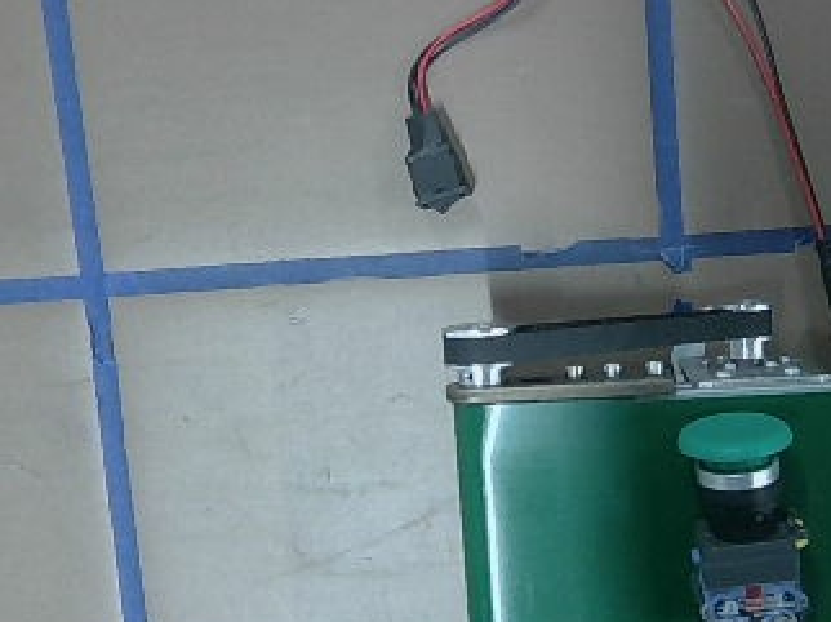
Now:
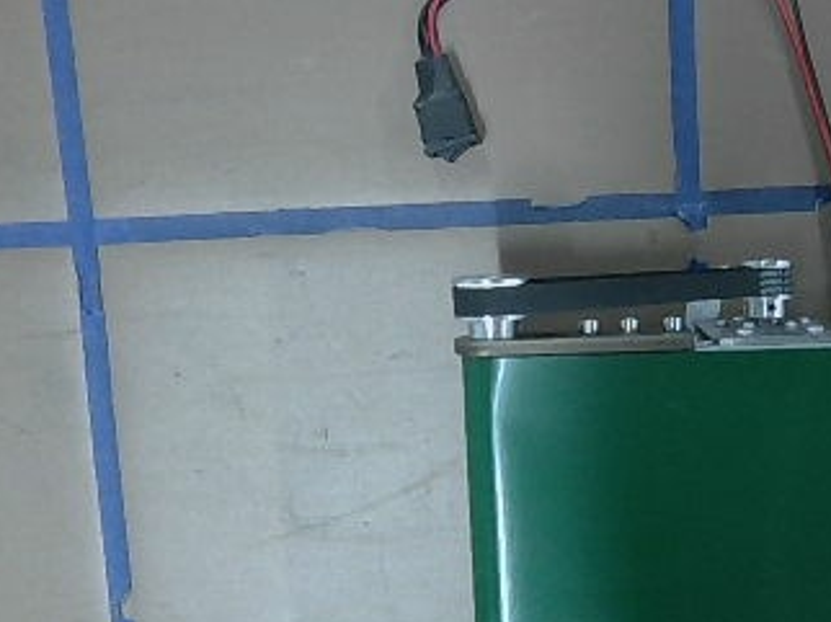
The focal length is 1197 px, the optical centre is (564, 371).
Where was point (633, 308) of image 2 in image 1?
[617, 353]
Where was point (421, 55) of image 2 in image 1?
[412, 112]
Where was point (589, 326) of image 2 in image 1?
[574, 371]
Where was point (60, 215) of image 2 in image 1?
[72, 270]
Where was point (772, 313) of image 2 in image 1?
[752, 354]
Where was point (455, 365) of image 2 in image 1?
[449, 409]
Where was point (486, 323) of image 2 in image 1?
[475, 371]
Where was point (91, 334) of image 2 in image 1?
[103, 382]
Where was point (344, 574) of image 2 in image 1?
[348, 608]
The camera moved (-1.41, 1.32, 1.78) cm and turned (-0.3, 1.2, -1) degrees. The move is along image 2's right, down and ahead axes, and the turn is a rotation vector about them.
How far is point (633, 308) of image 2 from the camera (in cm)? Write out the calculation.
In image 1: (617, 353)
Lens distortion: small
Without the rotation = (617, 353) rotated by (0.3, -1.2, 1) degrees = (592, 347)
Parallax in x = 592 − 633 = -41 px
Pixels from centre = 592 − 564 = 28 px
Depth = (focal length × move right − pixels from centre × move ahead) ÷ parallax = (1197 × (-1.41) − 28 × 1.78) ÷ (-41) = (-1687.77 − 49.84) ÷ (-41) = -1737.61 ÷ (-41) = 42.4 cm
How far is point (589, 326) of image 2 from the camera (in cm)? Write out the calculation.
In image 1: (574, 371)
Lens distortion: small
Without the rotation = (574, 371) rotated by (0.3, -1.2, 1) degrees = (549, 365)
Parallax in x = 549 − 589 = -40 px
Pixels from centre = 549 − 564 = -15 px
Depth = (focal length × move right − pixels from centre × move ahead) ÷ parallax = (1197 × (-1.41) − (-15) × 1.78) ÷ (-40) = (-1687.77 − (-26.7)) ÷ (-40) = -1661.07 ÷ (-40) = 41.5 cm
